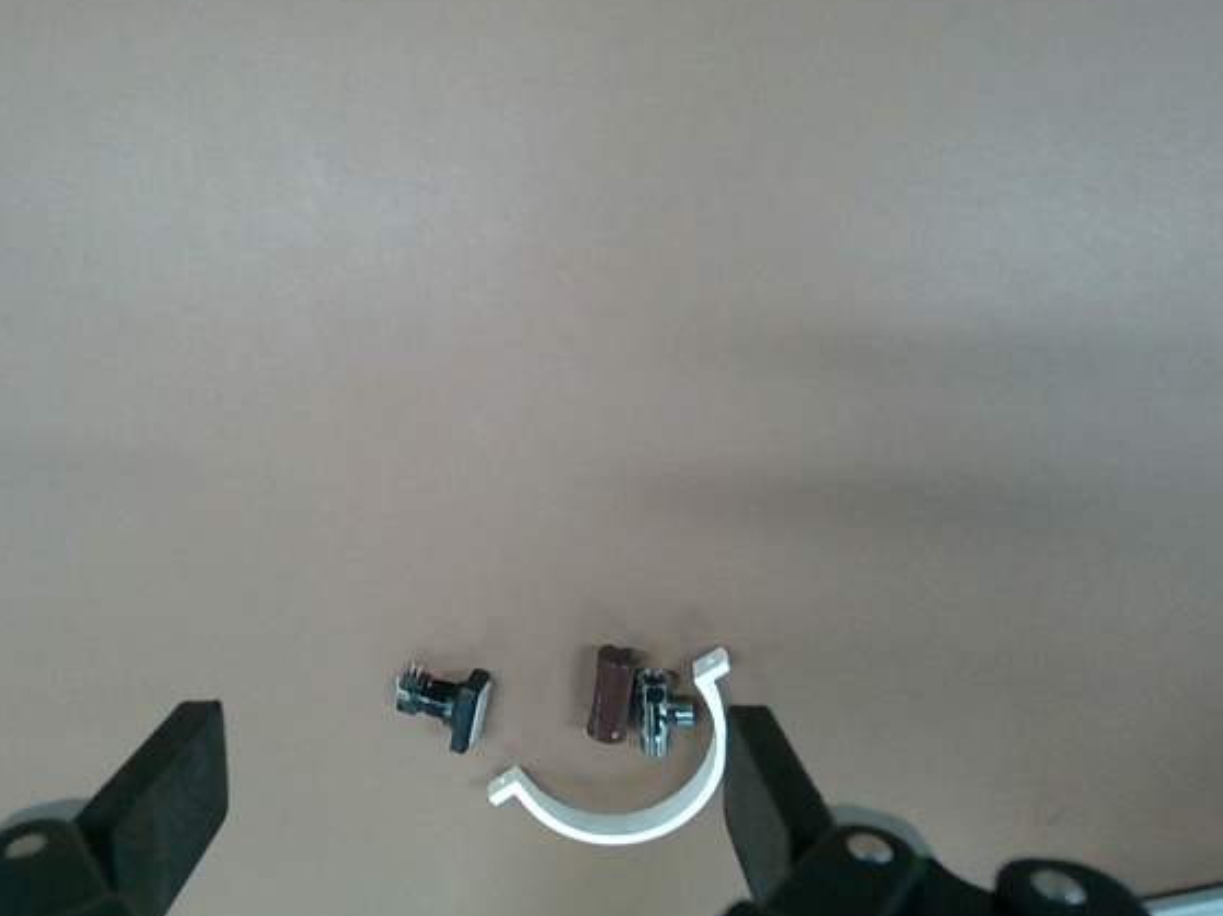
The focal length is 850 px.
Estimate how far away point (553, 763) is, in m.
0.621
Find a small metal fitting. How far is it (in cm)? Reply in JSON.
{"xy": [665, 708], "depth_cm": 58.8}
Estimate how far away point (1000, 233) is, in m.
0.528
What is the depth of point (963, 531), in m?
0.566
